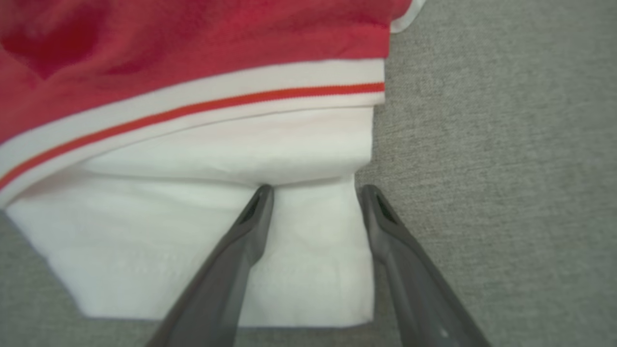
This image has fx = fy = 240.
Guess how far point column 432, row 132 is from the lens.
Around 94 mm.

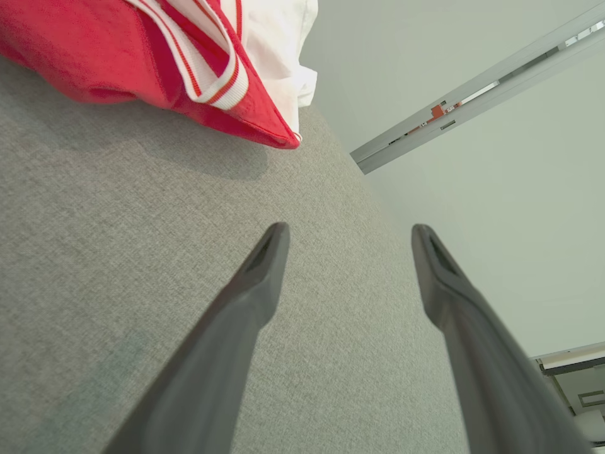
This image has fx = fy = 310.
Guess how far the garment at column 127, row 51 is from the lens.
Around 140 mm.

